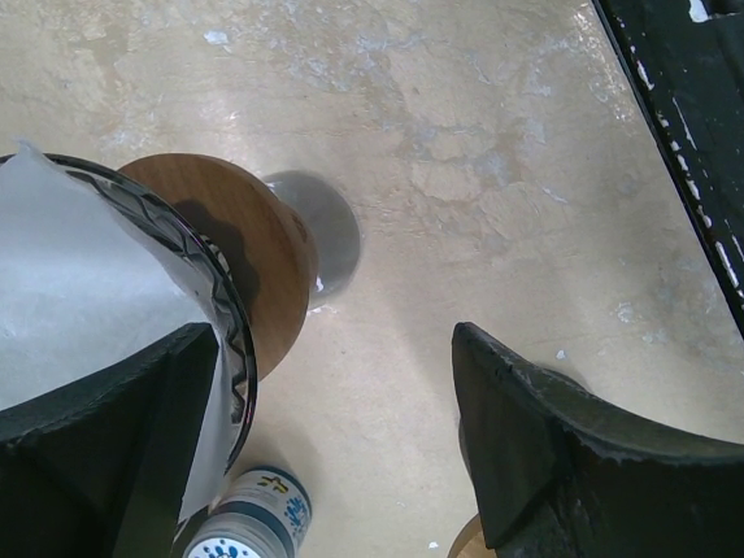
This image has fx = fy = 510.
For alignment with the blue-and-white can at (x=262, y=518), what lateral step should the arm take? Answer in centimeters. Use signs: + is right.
-5.2
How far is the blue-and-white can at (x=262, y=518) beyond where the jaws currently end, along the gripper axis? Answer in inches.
0.3
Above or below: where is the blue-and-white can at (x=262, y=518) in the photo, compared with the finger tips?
below
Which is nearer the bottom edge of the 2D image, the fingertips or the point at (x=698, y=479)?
the point at (x=698, y=479)
